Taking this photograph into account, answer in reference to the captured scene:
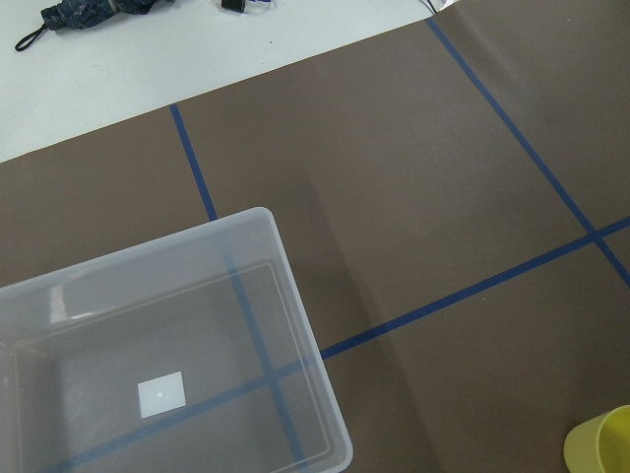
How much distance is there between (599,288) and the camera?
498mm

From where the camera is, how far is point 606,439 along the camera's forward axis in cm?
42.9

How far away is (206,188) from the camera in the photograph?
1.879 feet

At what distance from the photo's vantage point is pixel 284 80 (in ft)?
2.11

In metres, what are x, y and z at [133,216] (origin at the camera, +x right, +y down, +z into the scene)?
(-0.223, -0.028, 0.560)

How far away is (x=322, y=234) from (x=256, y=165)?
0.428ft

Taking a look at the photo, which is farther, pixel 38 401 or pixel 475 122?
pixel 475 122

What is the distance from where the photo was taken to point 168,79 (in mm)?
654

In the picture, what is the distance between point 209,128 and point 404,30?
1.061 ft

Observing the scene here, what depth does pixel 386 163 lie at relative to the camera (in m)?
0.58

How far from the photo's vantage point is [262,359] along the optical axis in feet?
1.57

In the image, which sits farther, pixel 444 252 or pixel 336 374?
pixel 444 252

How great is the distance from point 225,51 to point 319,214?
0.31 m

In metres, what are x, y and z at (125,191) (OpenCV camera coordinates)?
(-0.239, -0.060, 0.576)

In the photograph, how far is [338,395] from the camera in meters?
0.46

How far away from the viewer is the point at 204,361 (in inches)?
18.91

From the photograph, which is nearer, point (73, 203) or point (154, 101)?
point (73, 203)

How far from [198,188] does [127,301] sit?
0.524 ft

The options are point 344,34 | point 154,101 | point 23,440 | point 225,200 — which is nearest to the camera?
point 23,440

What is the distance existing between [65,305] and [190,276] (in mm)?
128

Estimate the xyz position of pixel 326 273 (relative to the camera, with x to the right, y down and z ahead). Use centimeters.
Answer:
(1.2, 3.9, 51.7)

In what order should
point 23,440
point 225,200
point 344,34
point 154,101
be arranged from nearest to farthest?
point 23,440
point 225,200
point 154,101
point 344,34

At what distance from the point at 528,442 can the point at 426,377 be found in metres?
0.11
